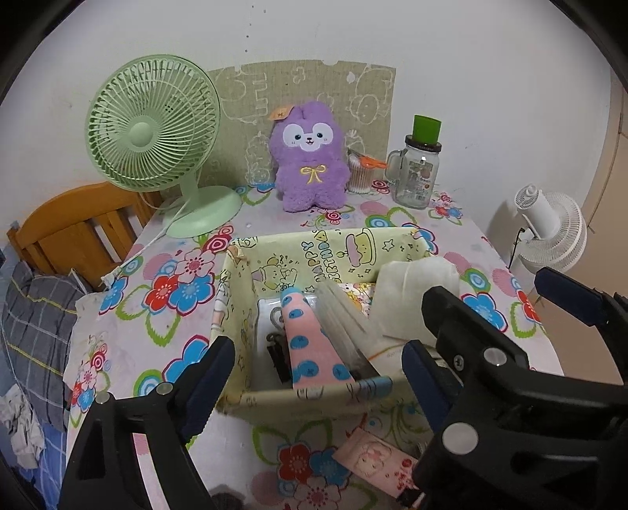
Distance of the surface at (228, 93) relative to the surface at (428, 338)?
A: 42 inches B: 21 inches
B
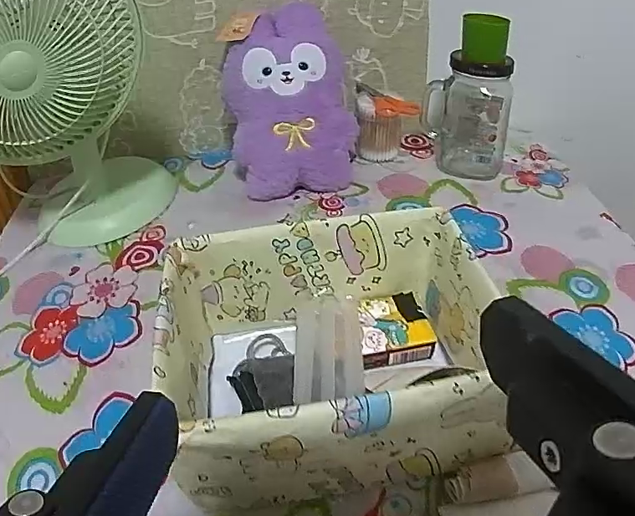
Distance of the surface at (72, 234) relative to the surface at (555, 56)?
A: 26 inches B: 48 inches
A
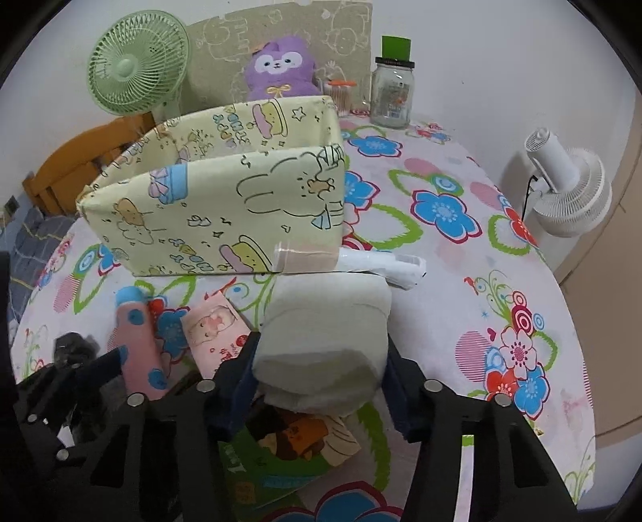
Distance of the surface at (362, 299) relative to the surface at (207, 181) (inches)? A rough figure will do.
4 inches.
